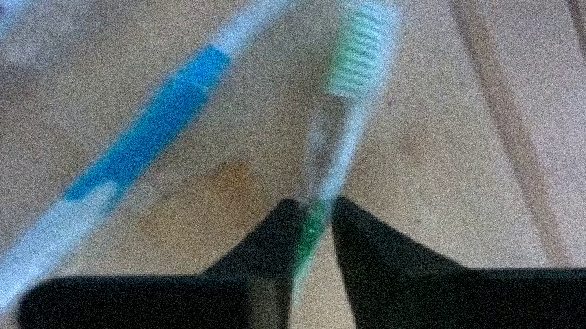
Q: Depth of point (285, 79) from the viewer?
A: 8.6cm
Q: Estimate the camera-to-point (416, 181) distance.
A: 10.2cm
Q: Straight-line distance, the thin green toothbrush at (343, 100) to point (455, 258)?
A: 7.7cm
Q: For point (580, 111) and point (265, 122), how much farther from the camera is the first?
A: 2.0cm
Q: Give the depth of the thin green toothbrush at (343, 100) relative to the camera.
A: 9.0cm
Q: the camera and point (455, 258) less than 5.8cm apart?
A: no
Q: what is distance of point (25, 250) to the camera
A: 8.6cm
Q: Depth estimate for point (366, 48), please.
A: 8.7cm
